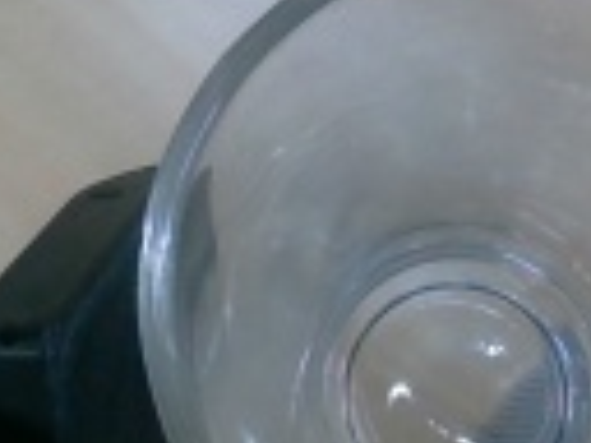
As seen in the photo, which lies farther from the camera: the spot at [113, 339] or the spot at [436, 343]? The spot at [436, 343].
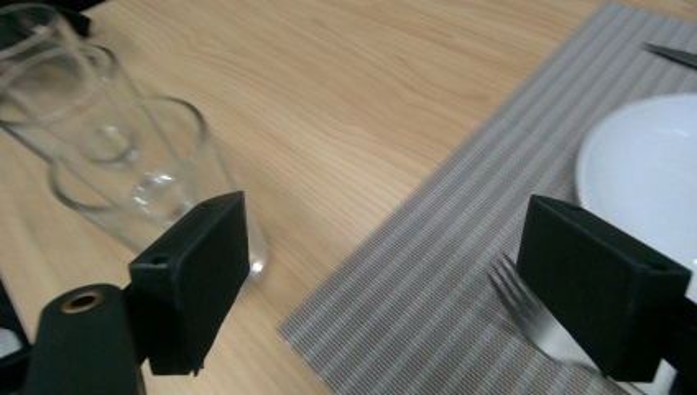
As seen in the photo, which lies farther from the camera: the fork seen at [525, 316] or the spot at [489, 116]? The spot at [489, 116].
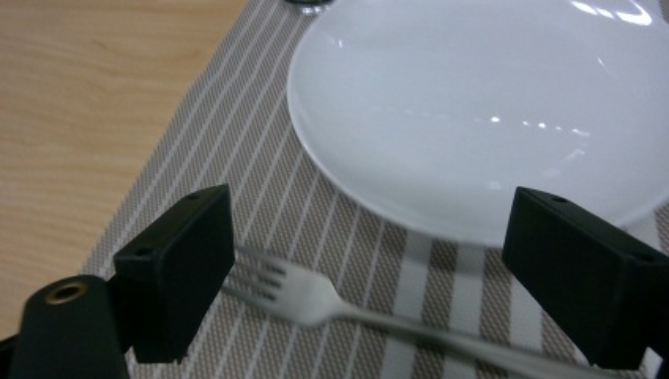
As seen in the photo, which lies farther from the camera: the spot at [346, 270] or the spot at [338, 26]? The spot at [338, 26].
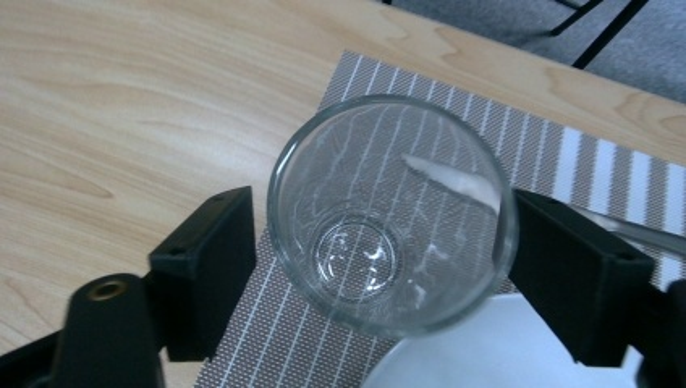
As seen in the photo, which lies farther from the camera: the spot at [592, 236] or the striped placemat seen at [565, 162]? The striped placemat seen at [565, 162].
